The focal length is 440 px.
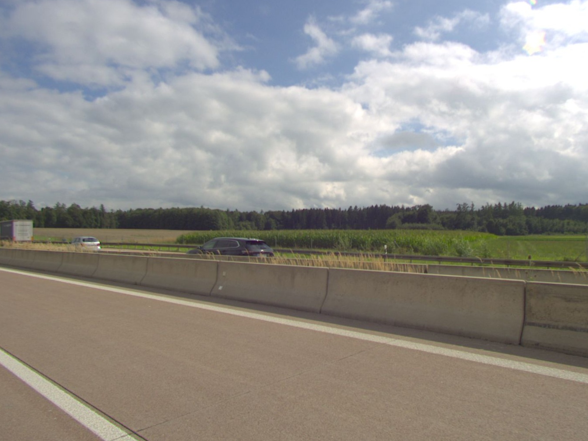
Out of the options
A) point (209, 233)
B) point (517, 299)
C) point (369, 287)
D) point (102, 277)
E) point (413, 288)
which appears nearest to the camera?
point (517, 299)

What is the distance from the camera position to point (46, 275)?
17.3m

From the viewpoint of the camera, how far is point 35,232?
67.9 meters

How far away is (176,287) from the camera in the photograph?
37.7ft

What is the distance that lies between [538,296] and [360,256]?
3.48 m

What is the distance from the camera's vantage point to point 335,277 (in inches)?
312

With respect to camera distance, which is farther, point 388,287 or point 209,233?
point 209,233

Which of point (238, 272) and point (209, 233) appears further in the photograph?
point (209, 233)

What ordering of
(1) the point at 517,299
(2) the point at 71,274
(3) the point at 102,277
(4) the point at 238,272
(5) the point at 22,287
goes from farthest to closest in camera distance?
(2) the point at 71,274 > (3) the point at 102,277 > (5) the point at 22,287 > (4) the point at 238,272 > (1) the point at 517,299

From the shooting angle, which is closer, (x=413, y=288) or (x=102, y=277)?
(x=413, y=288)

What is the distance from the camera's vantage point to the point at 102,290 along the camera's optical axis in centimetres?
1214

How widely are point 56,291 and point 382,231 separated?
45694 millimetres

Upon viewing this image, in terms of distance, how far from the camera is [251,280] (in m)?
9.62

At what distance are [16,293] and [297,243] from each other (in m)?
46.7

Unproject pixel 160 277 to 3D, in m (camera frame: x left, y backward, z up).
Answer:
(3.65, -12.32, -1.53)

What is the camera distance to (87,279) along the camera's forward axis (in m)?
15.3

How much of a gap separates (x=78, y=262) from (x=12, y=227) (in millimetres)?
60991

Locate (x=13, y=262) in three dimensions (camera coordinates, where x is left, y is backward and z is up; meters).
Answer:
(13.71, -22.48, -2.04)

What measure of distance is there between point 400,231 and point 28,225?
177ft

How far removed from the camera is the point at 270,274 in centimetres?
922

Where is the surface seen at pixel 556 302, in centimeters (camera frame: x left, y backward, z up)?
(-334, -535, -101)

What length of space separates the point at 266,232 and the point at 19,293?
56.5 m

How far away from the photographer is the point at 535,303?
5486mm
